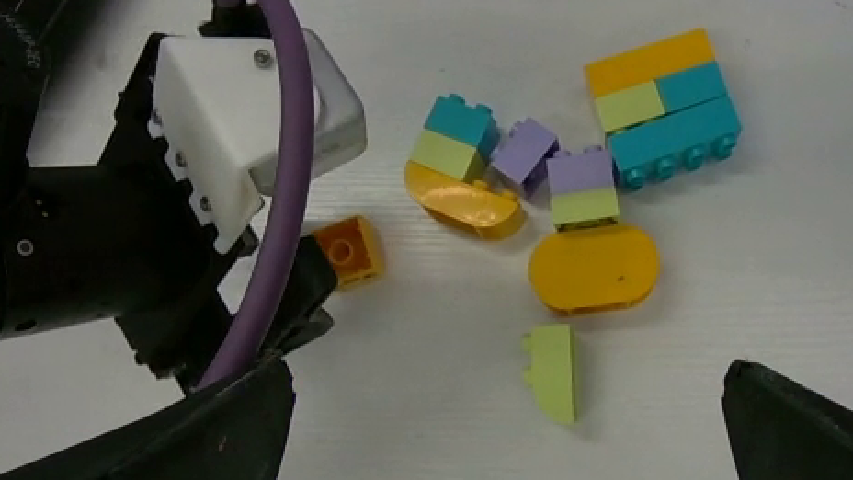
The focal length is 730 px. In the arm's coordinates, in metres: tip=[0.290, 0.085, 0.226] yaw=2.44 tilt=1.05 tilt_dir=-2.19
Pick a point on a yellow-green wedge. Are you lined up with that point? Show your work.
Yellow-green wedge: at (554, 374)
Where the gripper would land if lowered vertically: (570, 396)
Error right in the picture ≈ -0.008 m
Error up in the picture ≈ 0.011 m
Picture right, in the arm's axes = (cos(yaw), sin(yaw)) = (cos(2.44), sin(2.44)) = (-0.764, 0.645)
Picture up, in the arm's axes = (-sin(yaw), cos(yaw)) = (-0.645, -0.764)
Move = error right * picture right + error up * picture up = -0.008 * (-0.764, 0.645) + 0.011 * (-0.645, -0.764) = (-0.001, -0.014) m
New position = tip + move = (0.290, 0.085) + (-0.001, -0.014) = (0.289, 0.071) m
Distance to move = sqrt((-0.001)^2 + (-0.014)^2) = 0.014 m
Lined up (within 0.02 m)? 0.014 < 0.02, so yes
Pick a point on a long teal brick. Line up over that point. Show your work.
Long teal brick: at (679, 142)
Where the gripper would land if lowered vertically: (570, 396)
Error right in the picture ≈ 0.055 m
Error up in the picture ≈ 0.121 m
Picture right, in the arm's axes = (cos(yaw), sin(yaw)) = (cos(2.44), sin(2.44)) = (-0.764, 0.645)
Picture up, in the arm's axes = (-sin(yaw), cos(yaw)) = (-0.645, -0.764)
Move = error right * picture right + error up * picture up = 0.055 * (-0.764, 0.645) + 0.121 * (-0.645, -0.764) = (-0.120, -0.057) m
New position = tip + move = (0.290, 0.085) + (-0.120, -0.057) = (0.170, 0.028) m
Distance to move = sqrt((-0.120)^2 + (-0.057)^2) = 0.133 m
Lined up before moving (within 0.02 m)? 0.133 >= 0.02, so no
